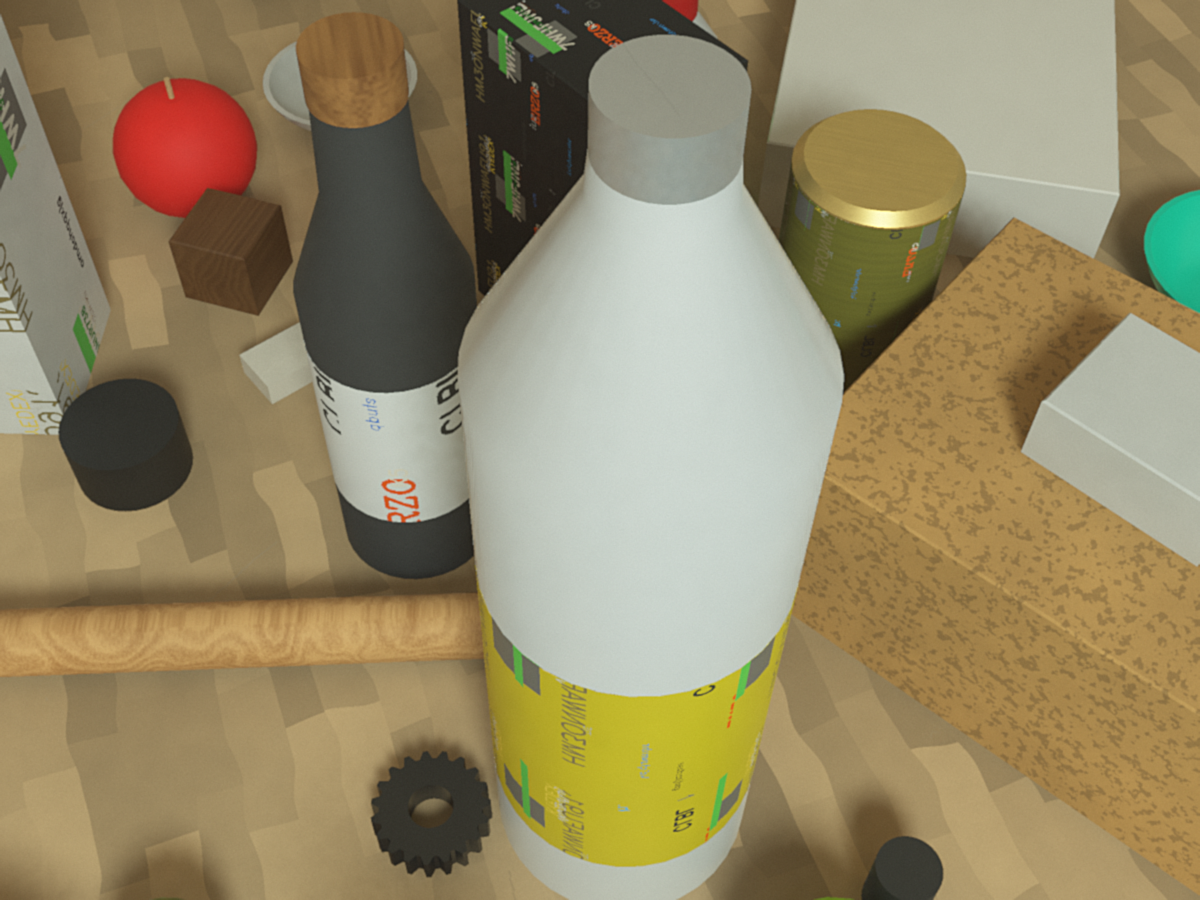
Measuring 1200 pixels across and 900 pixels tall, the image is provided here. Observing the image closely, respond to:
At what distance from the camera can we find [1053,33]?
69.9 cm

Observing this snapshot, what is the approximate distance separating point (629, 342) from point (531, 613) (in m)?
0.09

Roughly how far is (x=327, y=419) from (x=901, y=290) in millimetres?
223

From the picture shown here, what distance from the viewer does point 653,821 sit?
423 mm

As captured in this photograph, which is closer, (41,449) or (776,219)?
(41,449)

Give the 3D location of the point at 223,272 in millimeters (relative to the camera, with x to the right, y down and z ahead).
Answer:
(-166, -78, 627)

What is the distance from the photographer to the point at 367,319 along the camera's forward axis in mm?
446

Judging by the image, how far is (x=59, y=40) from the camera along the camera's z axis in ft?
2.51

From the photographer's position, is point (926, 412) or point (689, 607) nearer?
point (689, 607)

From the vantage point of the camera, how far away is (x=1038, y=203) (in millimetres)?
642

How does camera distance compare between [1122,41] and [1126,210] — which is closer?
[1126,210]

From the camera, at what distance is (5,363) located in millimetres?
564

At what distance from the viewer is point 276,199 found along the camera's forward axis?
0.69 meters

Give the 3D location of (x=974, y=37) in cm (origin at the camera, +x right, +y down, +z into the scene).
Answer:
(18.4, -20.2, 69.6)

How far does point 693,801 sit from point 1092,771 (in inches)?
6.09

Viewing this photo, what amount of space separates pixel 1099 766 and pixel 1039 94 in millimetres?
337

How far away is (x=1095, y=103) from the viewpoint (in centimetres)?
66.6
